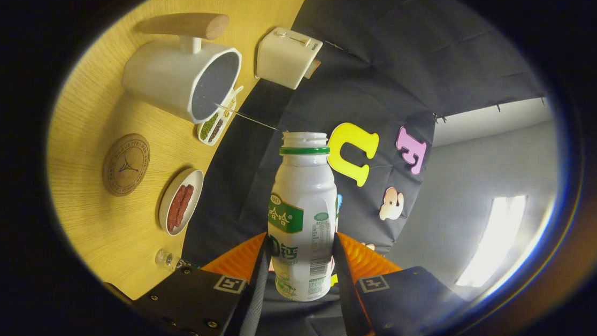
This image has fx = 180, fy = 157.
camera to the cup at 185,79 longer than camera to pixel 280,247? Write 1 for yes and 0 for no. 0
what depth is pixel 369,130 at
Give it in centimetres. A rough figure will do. The depth is 100cm.
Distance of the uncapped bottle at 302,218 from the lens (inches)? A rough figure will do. It's roughly 4in from the lens.
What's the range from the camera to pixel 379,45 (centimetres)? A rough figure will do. Roughly 73cm.
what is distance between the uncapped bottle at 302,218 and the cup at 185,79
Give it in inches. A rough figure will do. About 5in, straight-line.
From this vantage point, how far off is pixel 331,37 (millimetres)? Estimated at 772mm.
